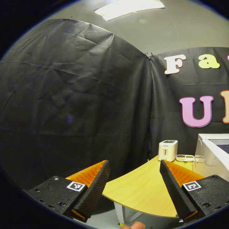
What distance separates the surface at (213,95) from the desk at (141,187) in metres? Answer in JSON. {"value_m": 0.902}
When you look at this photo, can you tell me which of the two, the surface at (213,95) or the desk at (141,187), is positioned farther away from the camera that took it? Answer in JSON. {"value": "surface at (213,95)"}
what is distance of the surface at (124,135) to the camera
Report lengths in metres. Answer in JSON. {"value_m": 0.700}
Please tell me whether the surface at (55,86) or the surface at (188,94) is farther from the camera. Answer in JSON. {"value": "surface at (188,94)"}
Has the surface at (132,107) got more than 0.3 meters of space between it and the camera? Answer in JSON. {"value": true}
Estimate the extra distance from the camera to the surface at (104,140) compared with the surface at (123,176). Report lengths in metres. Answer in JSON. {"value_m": 0.155}
